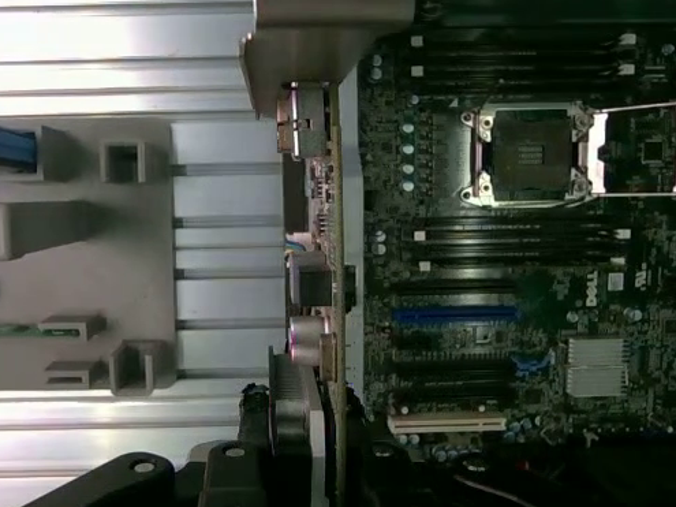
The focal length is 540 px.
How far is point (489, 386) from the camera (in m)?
0.404
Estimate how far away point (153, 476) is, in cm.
9.6
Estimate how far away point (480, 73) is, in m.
0.381
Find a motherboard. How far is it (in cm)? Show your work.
Position in the image: (537, 171)
Endpoints: (536, 30), (536, 442)
Span in pixels = 442 - 30 = 412 px
Real span ≈ 30.5 cm
Distance = focal length × real span / span in pixels = 540 × 30.5 / 412 = 40.0 cm
